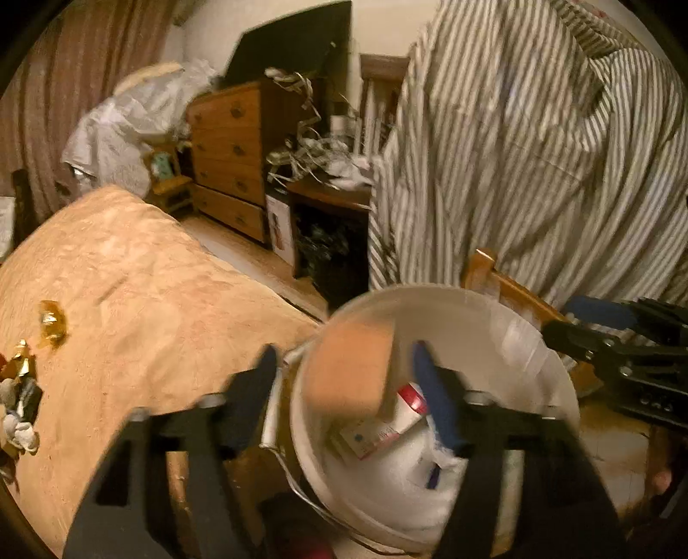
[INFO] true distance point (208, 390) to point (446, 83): 0.685 meters
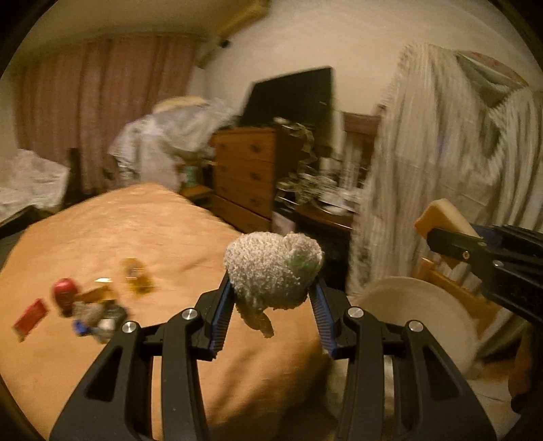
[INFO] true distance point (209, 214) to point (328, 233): 0.539 meters
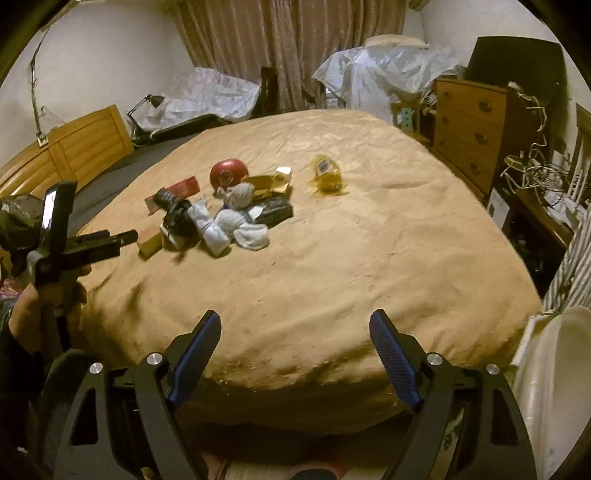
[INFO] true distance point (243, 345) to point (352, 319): 0.104 meters
